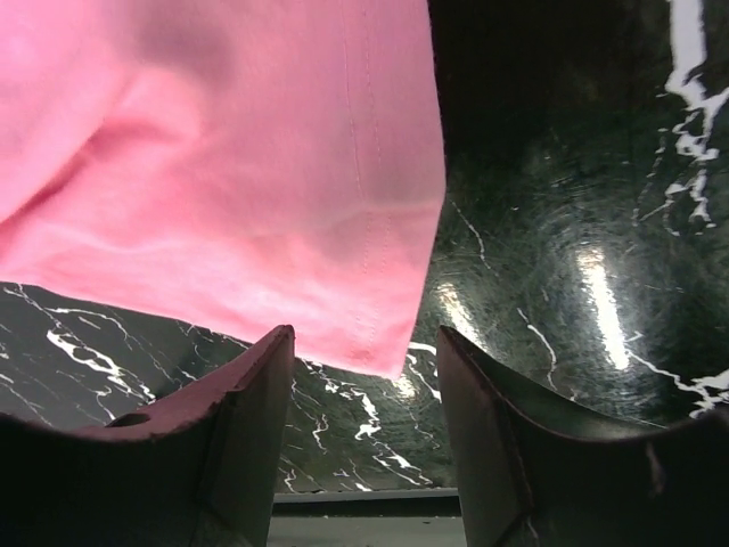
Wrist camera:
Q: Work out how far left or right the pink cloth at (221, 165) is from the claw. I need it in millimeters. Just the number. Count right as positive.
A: -44
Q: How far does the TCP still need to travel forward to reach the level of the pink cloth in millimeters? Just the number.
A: 34
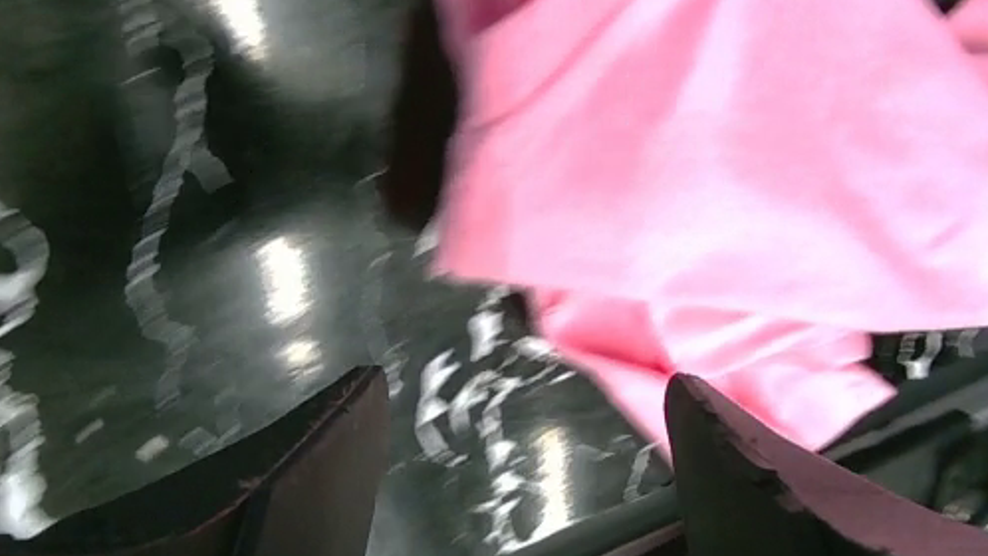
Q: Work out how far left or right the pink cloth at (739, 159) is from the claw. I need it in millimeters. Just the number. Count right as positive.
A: 55
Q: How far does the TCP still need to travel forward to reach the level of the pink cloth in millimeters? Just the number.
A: 78
